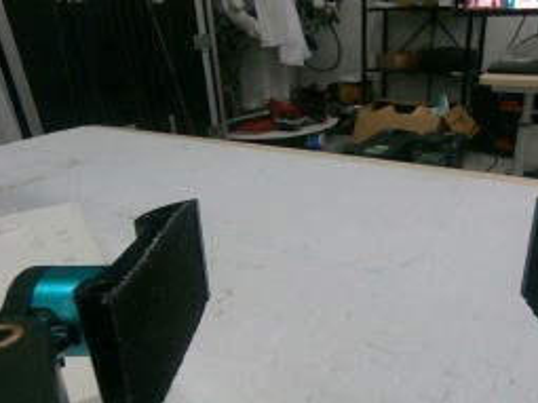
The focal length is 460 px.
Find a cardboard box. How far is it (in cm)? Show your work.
Pixel: (389, 114)
Edges: (356, 122), (470, 115)
Apparent size = sqrt((470 - 356)^2 + (122 - 115)^2) = 114 px
True size: about 65.2 cm
Distance = focal length * true size / apparent size = 460 * 65.2 / 114 = 263.1 cm
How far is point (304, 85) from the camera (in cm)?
344.7
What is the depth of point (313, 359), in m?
0.216
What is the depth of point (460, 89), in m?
2.949
